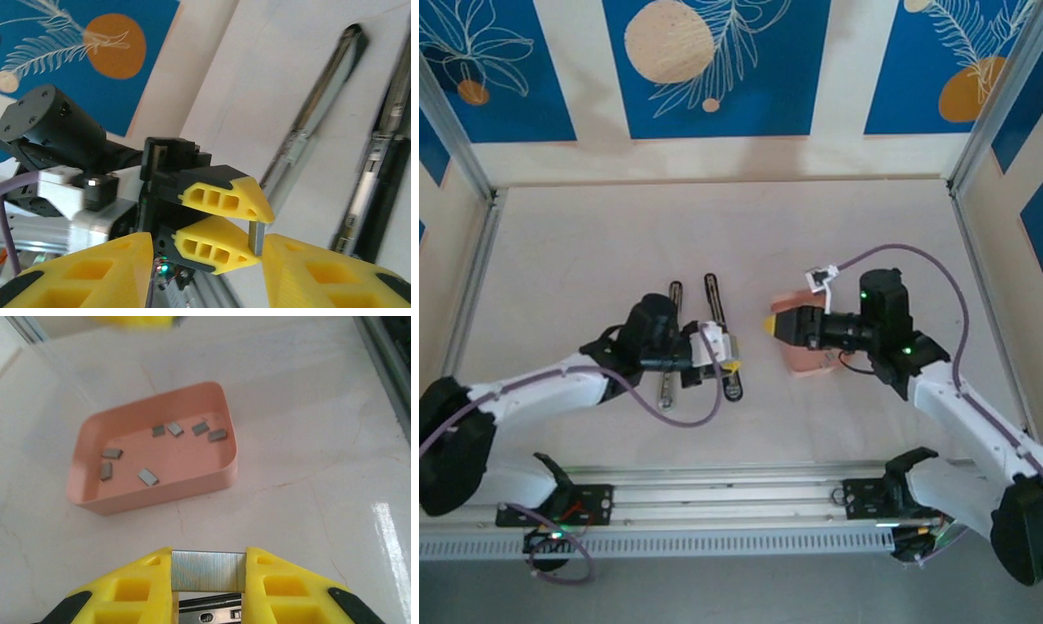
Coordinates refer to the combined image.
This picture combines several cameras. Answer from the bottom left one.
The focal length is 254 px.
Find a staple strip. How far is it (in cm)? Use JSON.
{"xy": [208, 571], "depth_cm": 8.1}
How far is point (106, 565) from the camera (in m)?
0.247
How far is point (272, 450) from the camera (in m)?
0.273
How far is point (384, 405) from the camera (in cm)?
27.0
